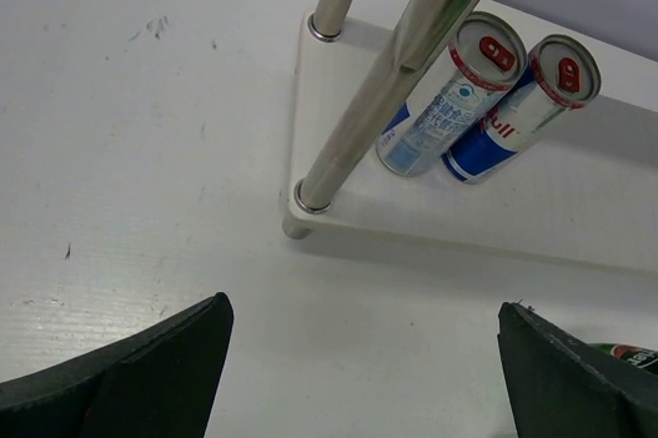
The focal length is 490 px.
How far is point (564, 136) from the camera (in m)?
0.488
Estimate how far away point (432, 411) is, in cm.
42.3
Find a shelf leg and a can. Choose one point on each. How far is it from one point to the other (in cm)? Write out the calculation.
Shelf leg: pixel (330, 18), depth: about 39.8 cm
Can: pixel (482, 63), depth: about 29.1 cm
Offset in the image plane: about 12.9 cm
Depth offset = 39.8 - 29.1 = 10.7 cm
Total distance = sqrt(offset in the image plane^2 + depth offset^2) = sqrt(12.9^2 + 10.7^2) = 16.8 cm
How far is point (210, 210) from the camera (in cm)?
40.0
